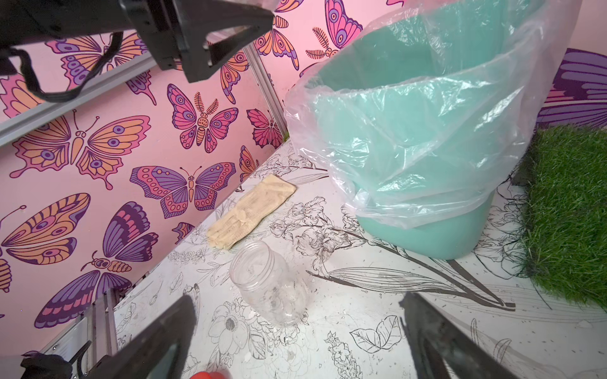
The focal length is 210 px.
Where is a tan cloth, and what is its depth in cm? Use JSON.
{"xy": [272, 191], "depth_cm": 59.3}
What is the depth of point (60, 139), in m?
0.472
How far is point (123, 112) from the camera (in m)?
0.534
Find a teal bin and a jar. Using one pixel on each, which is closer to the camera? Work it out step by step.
Teal bin: pixel (414, 112), depth: about 17.1 cm
Jar: pixel (270, 286), depth: about 27.6 cm
Compare the depths: 17.1 < 27.6
Closer: teal bin
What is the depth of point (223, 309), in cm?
40.2
